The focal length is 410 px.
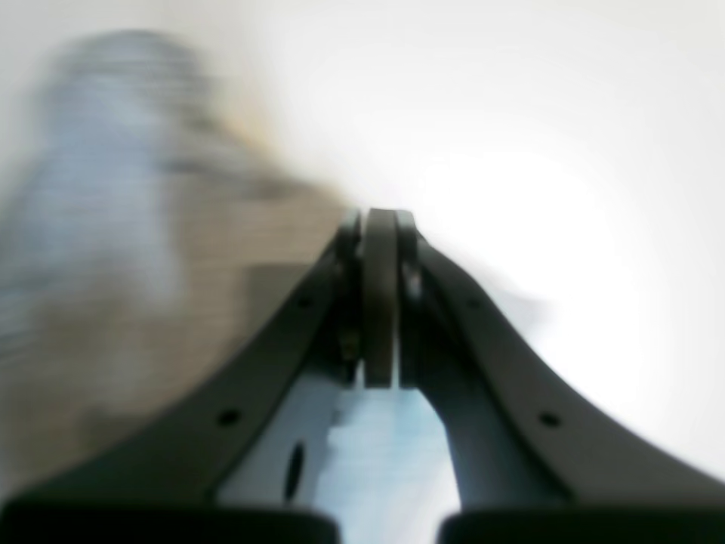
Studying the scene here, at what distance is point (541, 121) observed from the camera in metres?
0.186

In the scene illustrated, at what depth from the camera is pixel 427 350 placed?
92 millimetres

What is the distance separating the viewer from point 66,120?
0.643ft

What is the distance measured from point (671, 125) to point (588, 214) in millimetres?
55

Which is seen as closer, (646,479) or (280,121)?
(646,479)

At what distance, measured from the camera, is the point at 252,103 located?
0.202 metres

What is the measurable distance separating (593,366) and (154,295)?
0.649 feet

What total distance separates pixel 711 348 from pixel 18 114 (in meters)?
0.351

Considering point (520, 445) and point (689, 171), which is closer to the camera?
point (520, 445)

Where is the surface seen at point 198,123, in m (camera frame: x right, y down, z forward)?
(-0.076, -0.069, 0.197)

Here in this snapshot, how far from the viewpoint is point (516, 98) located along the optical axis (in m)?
0.187

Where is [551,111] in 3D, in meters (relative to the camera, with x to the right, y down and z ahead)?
(0.088, -0.074, 0.186)

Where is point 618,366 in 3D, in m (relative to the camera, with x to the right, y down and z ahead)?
(0.117, 0.043, 0.182)

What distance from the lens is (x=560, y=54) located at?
18.5 cm

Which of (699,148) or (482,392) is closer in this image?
(482,392)

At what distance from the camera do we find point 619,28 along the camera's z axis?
182 mm

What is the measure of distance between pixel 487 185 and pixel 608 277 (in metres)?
0.070

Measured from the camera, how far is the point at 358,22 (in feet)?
0.646

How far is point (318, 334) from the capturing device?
0.079 m

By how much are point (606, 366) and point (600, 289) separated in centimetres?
3.5

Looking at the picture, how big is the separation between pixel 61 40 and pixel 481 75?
0.209 metres
